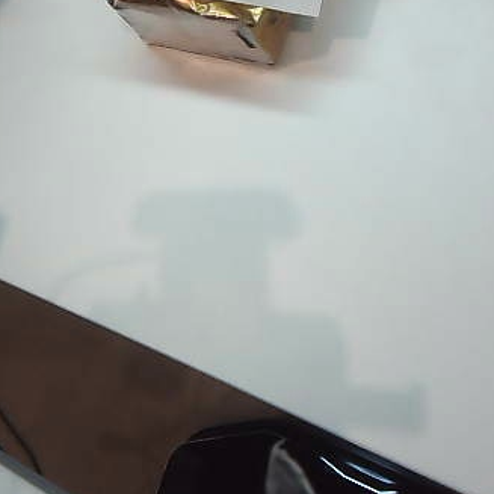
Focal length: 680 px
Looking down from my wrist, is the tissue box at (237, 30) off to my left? no
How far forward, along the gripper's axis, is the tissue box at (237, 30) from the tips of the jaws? roughly 297 millimeters
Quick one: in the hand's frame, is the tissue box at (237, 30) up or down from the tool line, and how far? down by 36 millimeters
